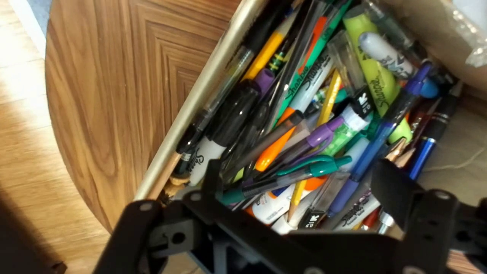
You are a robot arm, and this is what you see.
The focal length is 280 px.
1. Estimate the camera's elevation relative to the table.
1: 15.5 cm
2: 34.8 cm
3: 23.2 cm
3: 23.2 cm
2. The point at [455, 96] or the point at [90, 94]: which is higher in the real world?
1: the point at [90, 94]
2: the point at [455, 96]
2: the point at [455, 96]
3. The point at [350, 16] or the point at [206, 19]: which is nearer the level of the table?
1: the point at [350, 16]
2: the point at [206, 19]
2: the point at [206, 19]
